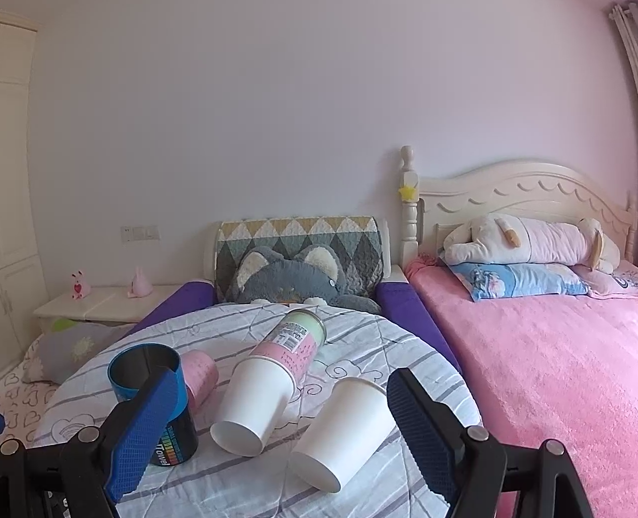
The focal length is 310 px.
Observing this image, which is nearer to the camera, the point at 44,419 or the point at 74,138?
the point at 44,419

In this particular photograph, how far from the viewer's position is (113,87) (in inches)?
47.38

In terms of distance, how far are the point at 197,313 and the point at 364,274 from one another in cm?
71.7

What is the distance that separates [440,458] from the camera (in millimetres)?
69

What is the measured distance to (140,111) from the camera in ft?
4.071

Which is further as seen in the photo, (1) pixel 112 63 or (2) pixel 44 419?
(1) pixel 112 63

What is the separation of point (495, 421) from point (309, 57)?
1.453 metres

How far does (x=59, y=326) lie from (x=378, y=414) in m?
1.453

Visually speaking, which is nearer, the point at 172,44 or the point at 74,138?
the point at 172,44

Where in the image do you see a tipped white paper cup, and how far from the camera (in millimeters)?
[339, 430], 211 millimeters

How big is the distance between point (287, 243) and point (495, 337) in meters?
0.814

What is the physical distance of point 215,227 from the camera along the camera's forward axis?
128.8cm

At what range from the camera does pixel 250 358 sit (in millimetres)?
305

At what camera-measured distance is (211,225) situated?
136.4 centimetres

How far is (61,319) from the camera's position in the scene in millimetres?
1086

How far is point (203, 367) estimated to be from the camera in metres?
0.316

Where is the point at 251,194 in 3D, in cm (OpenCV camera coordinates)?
(-29.2, -29.0, 132.9)

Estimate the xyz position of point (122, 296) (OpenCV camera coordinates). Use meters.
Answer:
(-0.969, 0.172, 1.303)
